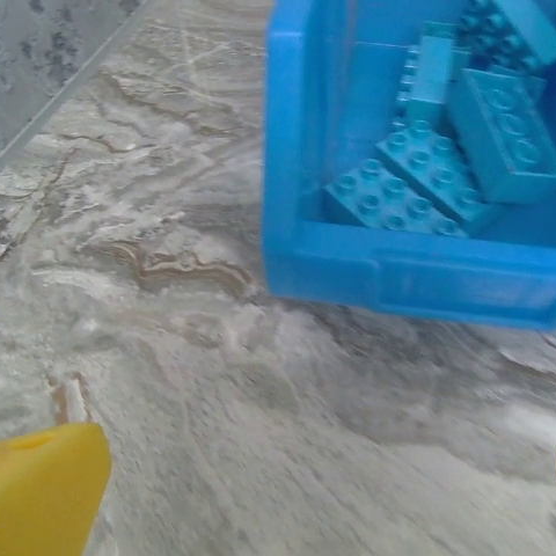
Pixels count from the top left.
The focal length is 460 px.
Q1. Can you tell me which is farther away, the light blue lego seen at x=518, y=165 or the blue brick seen at x=512, y=31?
A1. the blue brick

Q2. What's the minimum gripper opening that fits around the light blue lego seen at x=518, y=165?
A2. 0.037 meters

Q3. What size is the light blue lego seen at x=518, y=165 along its longest edge?
A3. 0.069 meters

